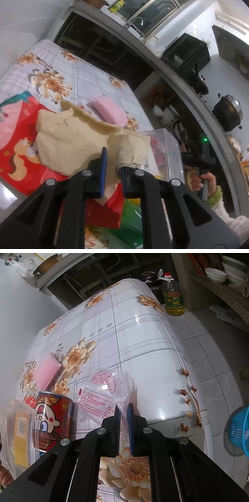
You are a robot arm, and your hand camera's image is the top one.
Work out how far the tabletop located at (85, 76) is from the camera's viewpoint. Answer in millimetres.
The depth is 397 mm.
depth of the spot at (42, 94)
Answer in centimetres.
Its depth is about 19.7 cm.
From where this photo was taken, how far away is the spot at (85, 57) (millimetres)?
1143 mm from the camera.
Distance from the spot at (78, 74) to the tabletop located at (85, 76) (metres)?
Just about 0.031 m.
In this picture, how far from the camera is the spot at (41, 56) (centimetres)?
The depth is 25.4 cm.
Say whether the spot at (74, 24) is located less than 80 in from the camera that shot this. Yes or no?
yes
